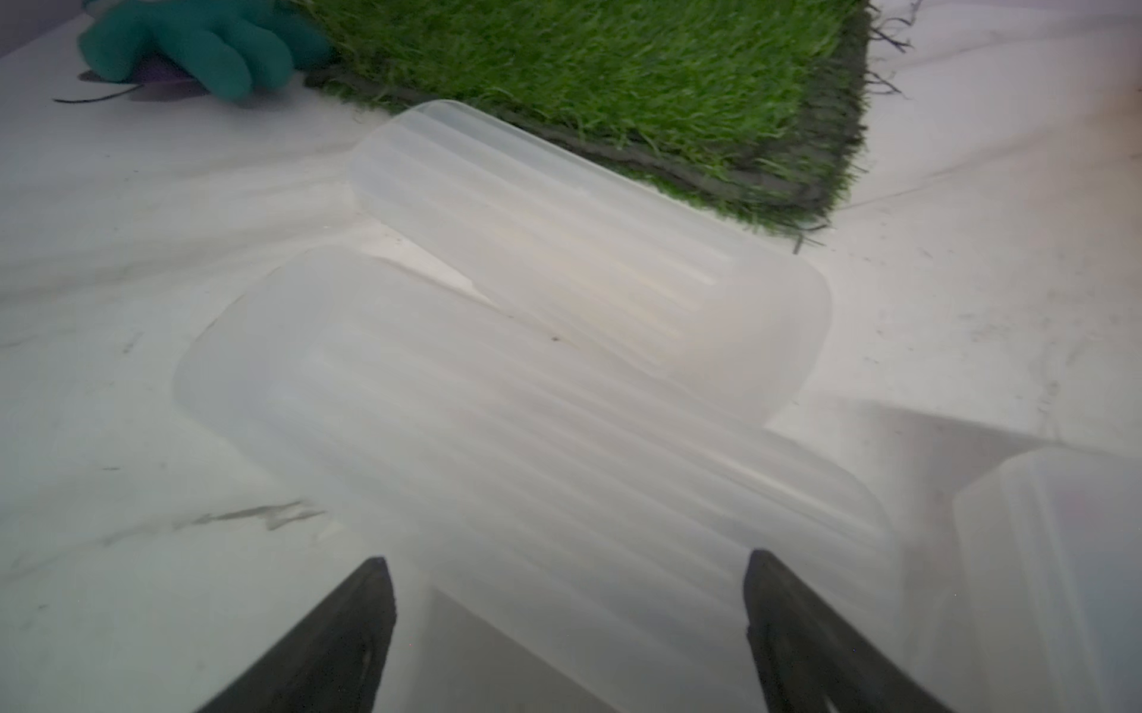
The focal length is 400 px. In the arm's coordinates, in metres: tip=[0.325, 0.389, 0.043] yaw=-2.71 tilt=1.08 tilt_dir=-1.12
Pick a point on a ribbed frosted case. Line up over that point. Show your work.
Ribbed frosted case: pixel (580, 501)
Spot straight below the gripper: (569, 589)
Gap right in the image ≈ 0.003 m
Gap up in the image ≈ 0.023 m
Image right, in the arm's axes = (cos(yaw), sin(yaw)) = (cos(-2.71), sin(-2.71)) = (-0.908, -0.418)
Image up, in the arm's axes = (-sin(yaw), cos(yaw)) = (0.418, -0.908)
Move = gap right * image right + gap up * image up = 0.003 * (-0.908, -0.418) + 0.023 * (0.418, -0.908) = (0.007, -0.022) m
Goal = tip + move = (0.325, 0.389) + (0.007, -0.022) = (0.332, 0.367) m
Length of the move = sqrt(0.007^2 + (-0.022)^2) = 0.023 m
Lined up before moving (within 0.02 m)? 0.023 >= 0.02, so no
